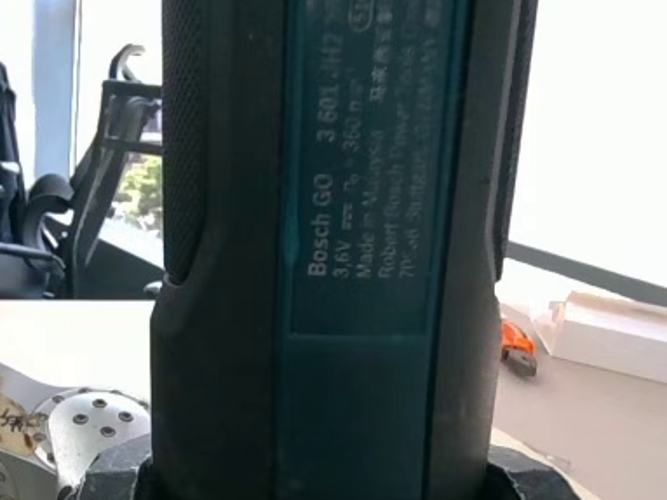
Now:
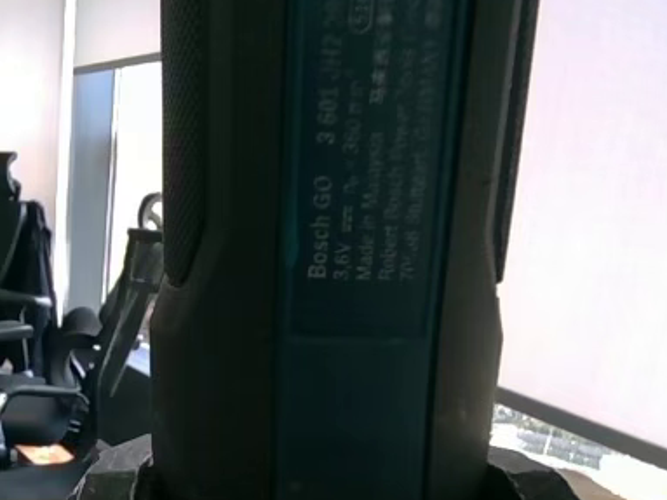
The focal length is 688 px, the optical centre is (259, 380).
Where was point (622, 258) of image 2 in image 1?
[630, 79]
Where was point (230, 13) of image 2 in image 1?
on the gripper
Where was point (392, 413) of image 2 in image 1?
on the gripper
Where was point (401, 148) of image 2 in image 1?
on the gripper
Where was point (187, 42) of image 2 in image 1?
on the gripper
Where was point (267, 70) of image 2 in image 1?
on the gripper
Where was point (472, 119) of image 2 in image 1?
on the gripper
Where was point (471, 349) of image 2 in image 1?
on the gripper
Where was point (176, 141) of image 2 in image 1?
on the gripper
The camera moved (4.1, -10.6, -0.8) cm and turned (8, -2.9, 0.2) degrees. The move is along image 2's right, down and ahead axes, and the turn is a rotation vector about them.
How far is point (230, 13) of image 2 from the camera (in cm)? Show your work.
In image 1: it moves with the camera, so can't triangulate
Depth ≈ 5.9 cm
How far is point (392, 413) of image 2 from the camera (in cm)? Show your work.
In image 1: it moves with the camera, so can't triangulate
Depth ≈ 6.6 cm
